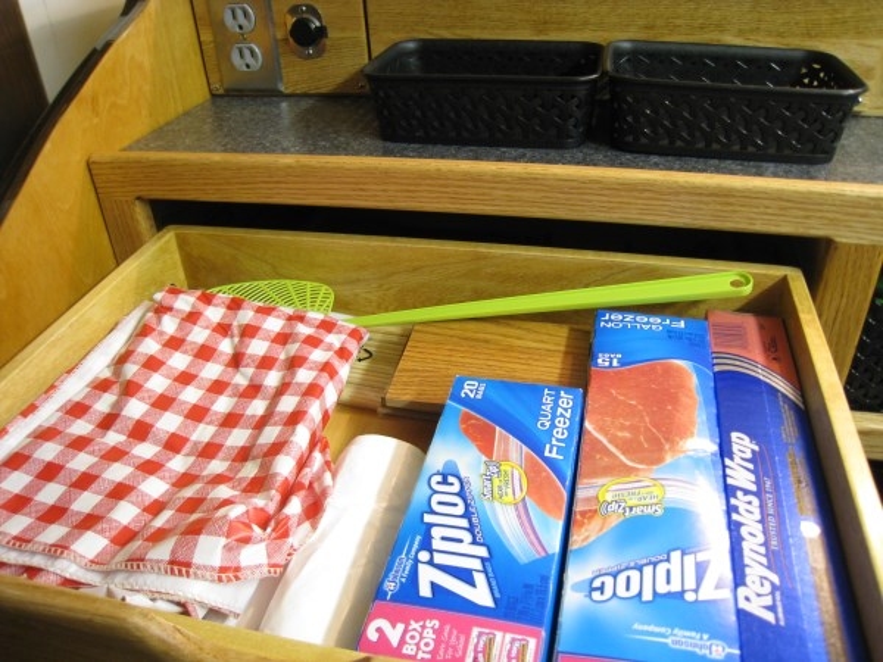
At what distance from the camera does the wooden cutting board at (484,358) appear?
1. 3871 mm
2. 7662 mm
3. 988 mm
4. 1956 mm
3.
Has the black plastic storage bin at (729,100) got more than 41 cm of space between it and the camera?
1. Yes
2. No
1.
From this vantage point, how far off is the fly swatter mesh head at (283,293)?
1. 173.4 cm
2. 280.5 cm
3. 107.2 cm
3.
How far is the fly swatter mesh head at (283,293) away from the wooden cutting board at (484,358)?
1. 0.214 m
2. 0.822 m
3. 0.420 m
1.
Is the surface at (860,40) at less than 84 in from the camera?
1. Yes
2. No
1.
